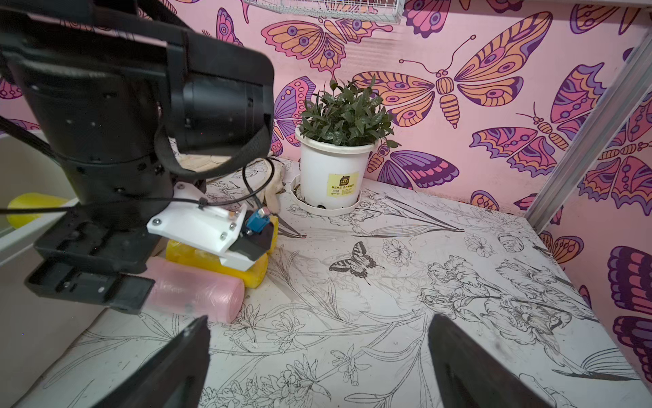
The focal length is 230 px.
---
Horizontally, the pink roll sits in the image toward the left.
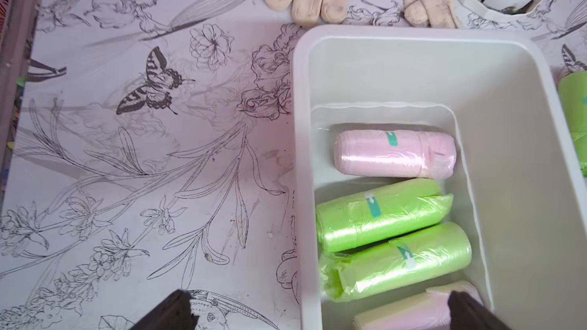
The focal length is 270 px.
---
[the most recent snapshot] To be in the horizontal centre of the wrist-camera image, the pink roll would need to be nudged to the left.
